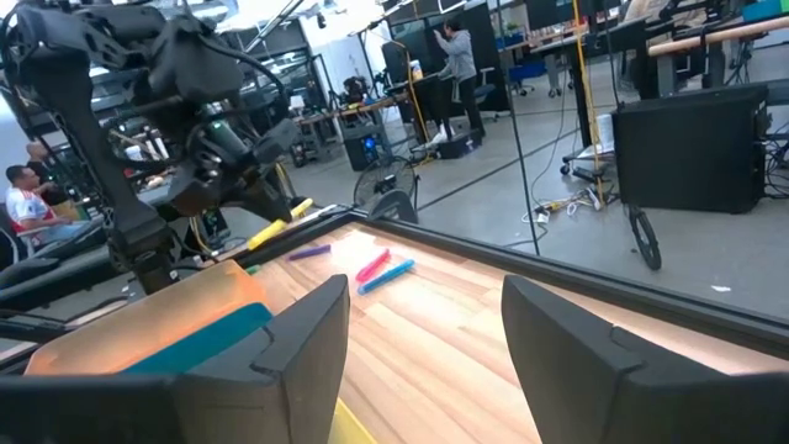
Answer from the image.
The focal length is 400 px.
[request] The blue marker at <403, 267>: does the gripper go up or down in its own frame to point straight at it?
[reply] Go down.
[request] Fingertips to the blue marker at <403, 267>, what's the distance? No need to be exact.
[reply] 44 centimetres from the fingertips.
